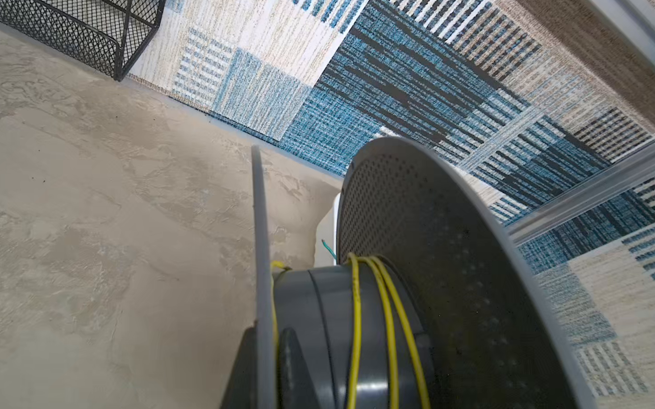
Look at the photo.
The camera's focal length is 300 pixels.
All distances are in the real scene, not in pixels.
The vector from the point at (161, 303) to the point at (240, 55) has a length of 32.6 centimetres.
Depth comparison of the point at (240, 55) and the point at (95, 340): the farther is the point at (240, 55).
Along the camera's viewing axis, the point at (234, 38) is 39.2 centimetres out.
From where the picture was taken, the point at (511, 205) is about 71.6 centimetres away.
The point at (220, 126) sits 44.5 centimetres from the camera.
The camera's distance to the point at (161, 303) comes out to 26.6 centimetres.
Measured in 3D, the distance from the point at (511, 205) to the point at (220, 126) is 62.2 centimetres.
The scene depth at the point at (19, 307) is 19.9 centimetres.
